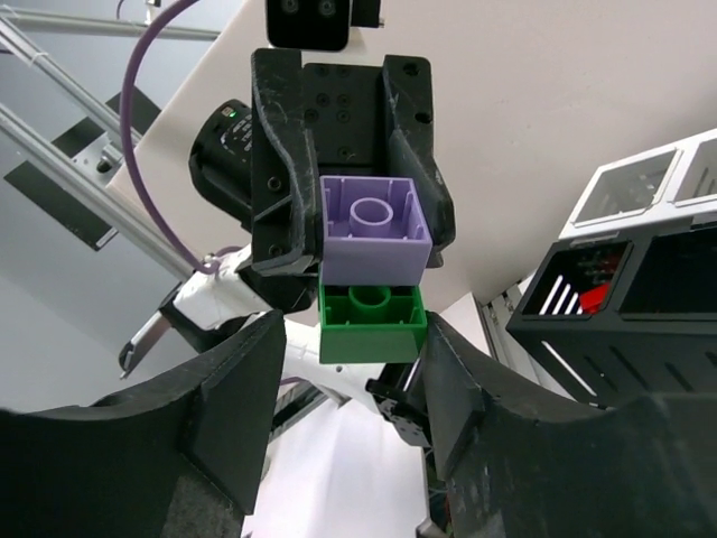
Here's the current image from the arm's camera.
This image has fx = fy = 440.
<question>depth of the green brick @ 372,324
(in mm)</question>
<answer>Roughly 134 mm.</answer>
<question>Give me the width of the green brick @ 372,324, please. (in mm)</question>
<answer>Roughly 31 mm.</answer>
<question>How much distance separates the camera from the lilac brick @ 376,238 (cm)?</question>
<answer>Roughly 12.5 cm.</answer>
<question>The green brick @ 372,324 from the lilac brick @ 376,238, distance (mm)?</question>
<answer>Roughly 27 mm.</answer>
